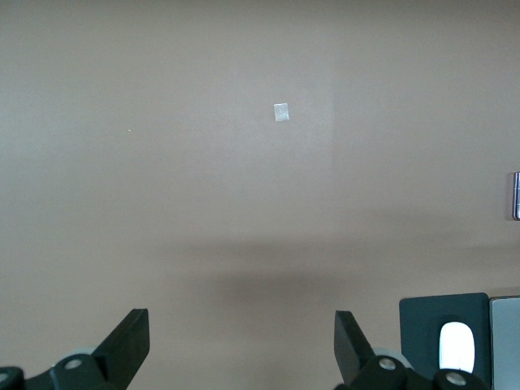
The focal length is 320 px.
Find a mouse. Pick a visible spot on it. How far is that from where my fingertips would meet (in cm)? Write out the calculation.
Where the fingertips would meet: pixel (242, 317), depth: about 16.4 cm
Mouse: pixel (456, 339), depth: about 56.3 cm
Ahead = object depth - fingertip depth = 56.3 - 16.4 = 39.9 cm
Right of the fingertips: about 36.0 cm
Down from the fingertips: about 19.1 cm
Distance = sqrt(ahead^2 + right^2 + down^2) = sqrt(39.9^2 + 36.0^2 + 19.1^2) = 57.0 cm
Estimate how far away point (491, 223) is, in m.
0.564
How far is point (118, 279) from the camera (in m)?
0.602
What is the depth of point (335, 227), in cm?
57.7
